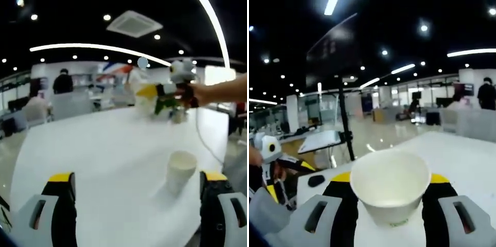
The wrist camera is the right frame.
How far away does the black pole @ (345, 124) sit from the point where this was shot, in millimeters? 732 mm
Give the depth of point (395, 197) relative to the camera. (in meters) 0.111 m
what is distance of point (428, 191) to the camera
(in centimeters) 6.6 cm
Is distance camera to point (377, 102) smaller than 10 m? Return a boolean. true
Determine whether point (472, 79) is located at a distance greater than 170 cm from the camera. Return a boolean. true
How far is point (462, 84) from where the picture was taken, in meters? 1.889 m
